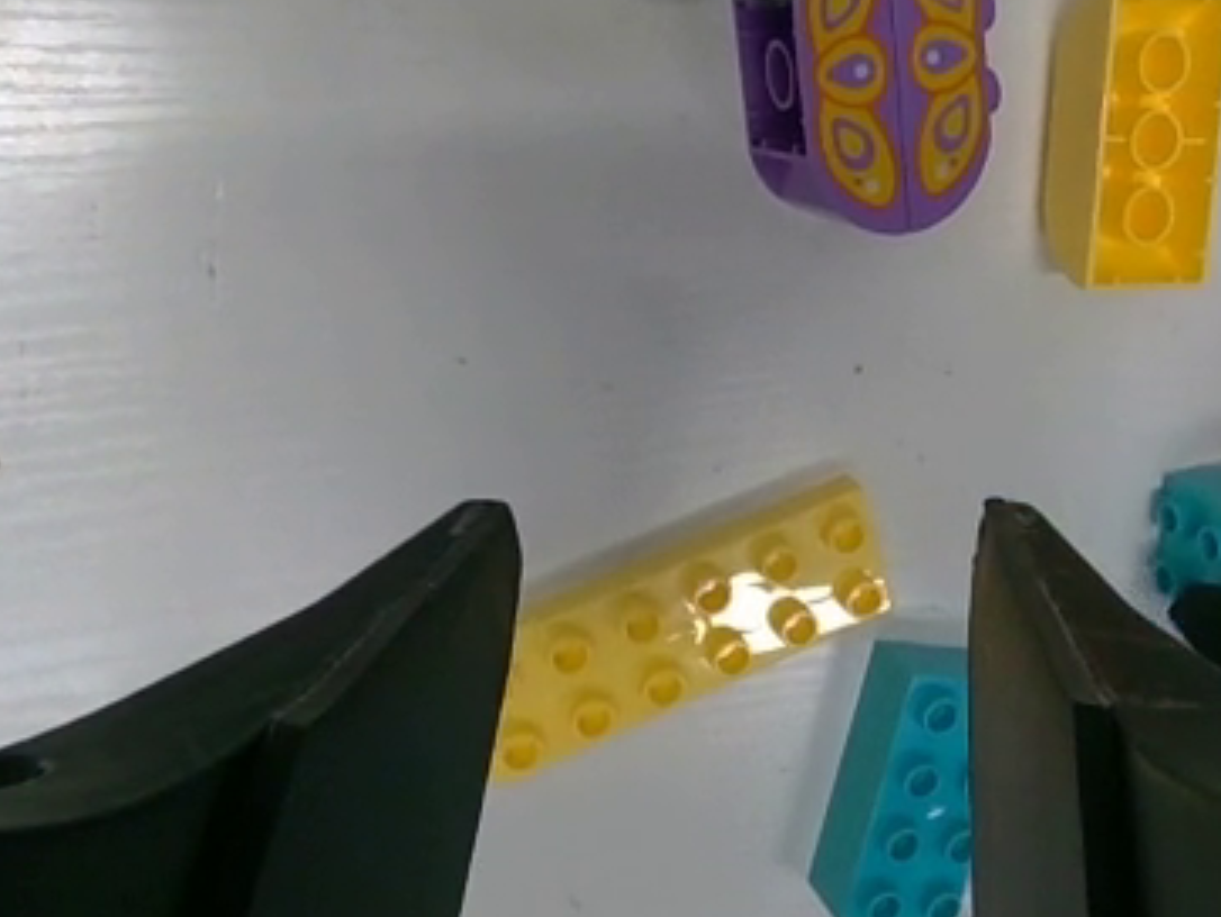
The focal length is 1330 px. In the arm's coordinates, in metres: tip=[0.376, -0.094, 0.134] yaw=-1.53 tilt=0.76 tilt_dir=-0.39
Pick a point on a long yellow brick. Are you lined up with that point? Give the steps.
Long yellow brick: at (683, 622)
Where the gripper would land if it went straight down: (494, 355)
Offset right in the image ≈ 0.037 m
Offset up in the image ≈ -0.058 m
Image right, in the arm's axes = (cos(yaw), sin(yaw)) = (cos(-1.53), sin(-1.53)) = (0.041, -0.999)
Image up, in the arm's axes = (-sin(yaw), cos(yaw)) = (0.999, 0.041)
Move = offset right × image right + offset up × image up = 0.037 × (0.041, -0.999) + (-0.058) × (0.999, 0.041) = (-0.056, -0.039) m
Target = tip + move = (0.376, -0.094) + (-0.056, -0.039) = (0.320, -0.133) m
Distance to move = √((-0.056)² + (-0.039)²) = 0.068 m
Lined up (within 0.02 m)? 0.068 ≥ 0.02, so no
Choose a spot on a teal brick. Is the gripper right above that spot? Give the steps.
Teal brick: at (909, 787)
Where the gripper would land if it went straight down: (494, 355)
Offset right in the image ≈ 0.086 m
Offset up in the image ≈ -0.101 m
Image right, in the arm's axes = (cos(yaw), sin(yaw)) = (cos(-1.53), sin(-1.53)) = (0.041, -0.999)
Image up, in the arm's axes = (-sin(yaw), cos(yaw)) = (0.999, 0.041)
Move = offset right × image right + offset up × image up = 0.086 × (0.041, -0.999) + (-0.101) × (0.999, 0.041) = (-0.097, -0.090) m
Target = tip + move = (0.376, -0.094) + (-0.097, -0.090) = (0.279, -0.184) m
Distance to move = √((-0.097)² + (-0.090)²) = 0.132 m
Lined up (within 0.02 m)? 0.132 ≥ 0.02, so no
